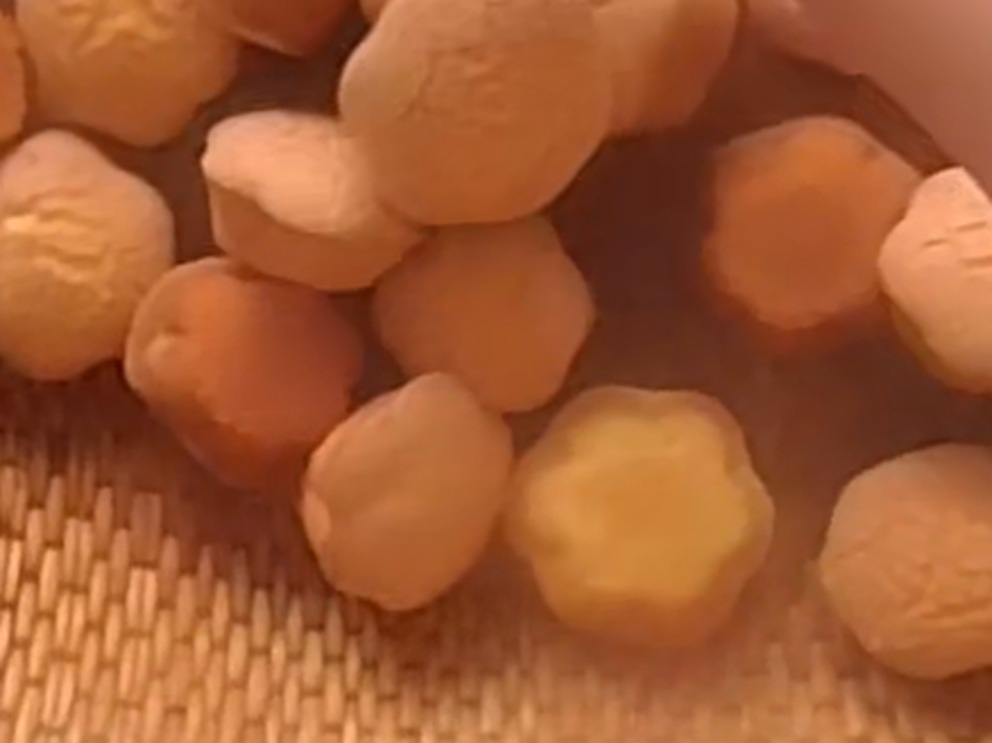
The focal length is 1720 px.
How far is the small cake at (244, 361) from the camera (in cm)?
55.5
